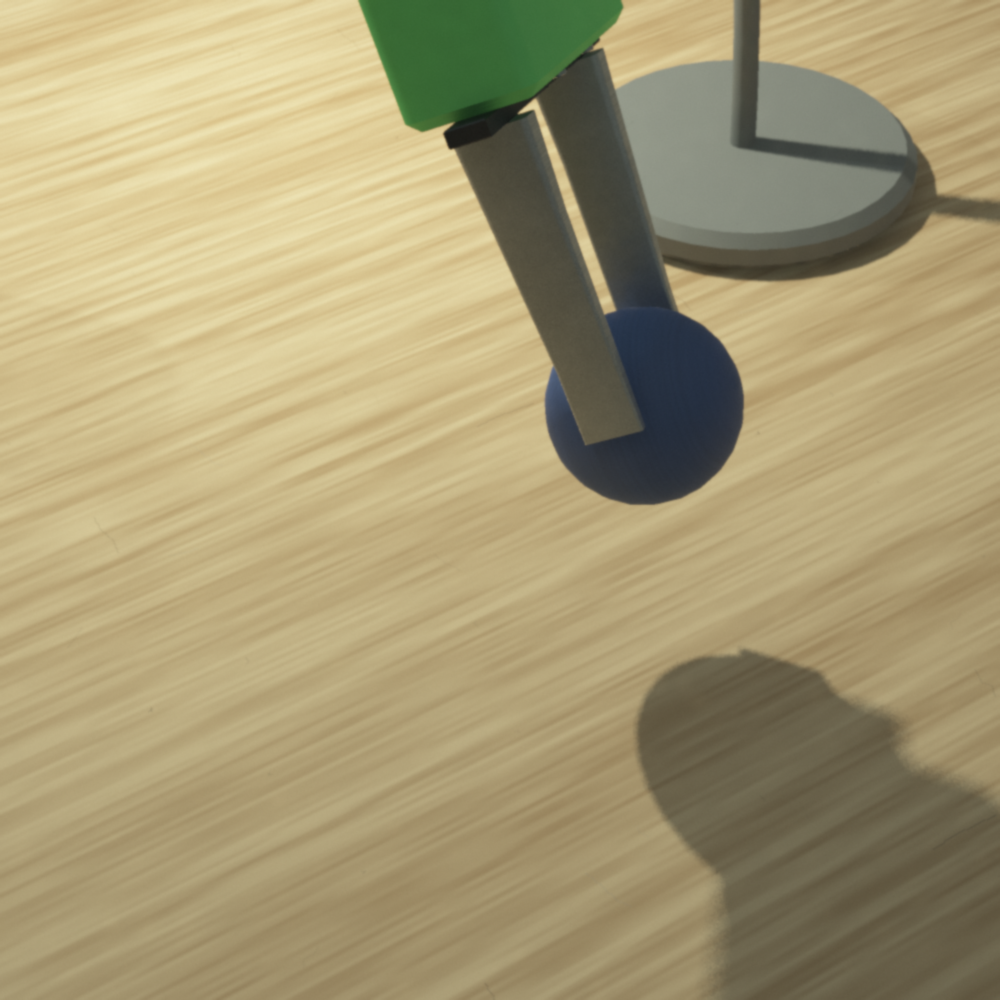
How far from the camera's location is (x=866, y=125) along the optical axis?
3.485 ft

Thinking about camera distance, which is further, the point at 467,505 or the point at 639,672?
the point at 467,505

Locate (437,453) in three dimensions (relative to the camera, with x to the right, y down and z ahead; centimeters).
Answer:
(-2.4, -1.8, 91.9)

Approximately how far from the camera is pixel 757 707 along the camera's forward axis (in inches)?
31.96

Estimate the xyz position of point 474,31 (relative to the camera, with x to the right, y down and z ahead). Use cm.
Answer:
(-0.8, -13.8, 70.5)

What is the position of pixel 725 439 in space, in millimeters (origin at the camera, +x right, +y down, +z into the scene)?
(74, -20, 783)

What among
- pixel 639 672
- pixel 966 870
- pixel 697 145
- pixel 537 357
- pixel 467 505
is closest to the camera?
pixel 966 870

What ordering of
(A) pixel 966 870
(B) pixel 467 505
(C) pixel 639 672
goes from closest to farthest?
(A) pixel 966 870 < (C) pixel 639 672 < (B) pixel 467 505

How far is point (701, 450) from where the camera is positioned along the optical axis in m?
0.78

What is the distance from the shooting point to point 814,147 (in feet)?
3.44

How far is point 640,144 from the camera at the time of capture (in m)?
1.05

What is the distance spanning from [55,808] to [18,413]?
21.4 cm

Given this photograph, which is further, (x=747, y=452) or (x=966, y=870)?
(x=747, y=452)

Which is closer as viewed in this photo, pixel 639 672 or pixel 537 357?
pixel 639 672

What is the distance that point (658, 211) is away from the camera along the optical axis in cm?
101.2

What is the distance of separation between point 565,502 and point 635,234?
12.4 centimetres

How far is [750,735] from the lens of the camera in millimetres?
802

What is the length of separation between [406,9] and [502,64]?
33 millimetres

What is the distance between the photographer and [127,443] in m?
0.93

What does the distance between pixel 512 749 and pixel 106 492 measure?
0.20 meters

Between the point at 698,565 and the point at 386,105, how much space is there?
34.8 cm

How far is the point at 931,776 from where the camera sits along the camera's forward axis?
0.79 metres
